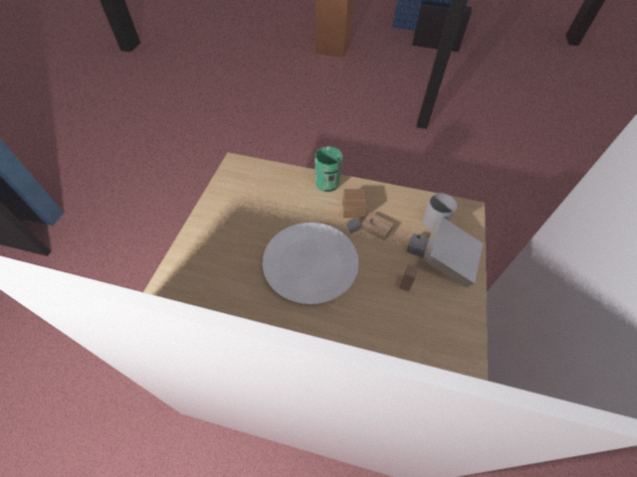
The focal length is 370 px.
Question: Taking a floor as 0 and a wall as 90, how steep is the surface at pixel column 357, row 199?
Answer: 1°

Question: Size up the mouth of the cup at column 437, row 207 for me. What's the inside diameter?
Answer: 7.1 cm

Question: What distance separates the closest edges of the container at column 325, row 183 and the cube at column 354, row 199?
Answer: 5.1 cm

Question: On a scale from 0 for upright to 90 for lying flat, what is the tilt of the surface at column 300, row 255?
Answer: 90°

